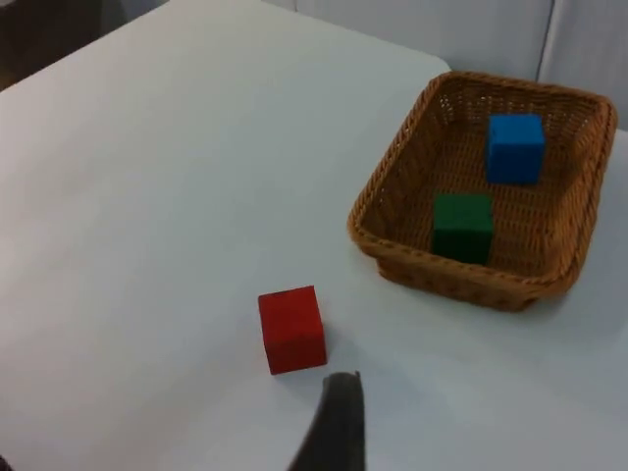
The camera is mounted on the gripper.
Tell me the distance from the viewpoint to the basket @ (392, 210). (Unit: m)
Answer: 0.591 m
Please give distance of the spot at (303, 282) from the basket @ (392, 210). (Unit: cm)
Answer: 11.4 cm
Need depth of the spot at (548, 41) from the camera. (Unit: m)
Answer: 0.708 m
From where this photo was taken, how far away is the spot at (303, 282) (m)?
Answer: 0.570 m
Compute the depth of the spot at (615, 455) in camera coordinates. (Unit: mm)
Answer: 435 mm
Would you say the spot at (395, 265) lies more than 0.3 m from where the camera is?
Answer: Yes
